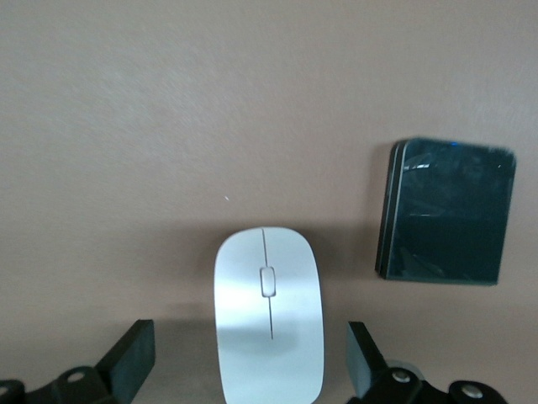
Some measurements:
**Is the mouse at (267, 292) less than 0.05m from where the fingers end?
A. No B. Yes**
B.

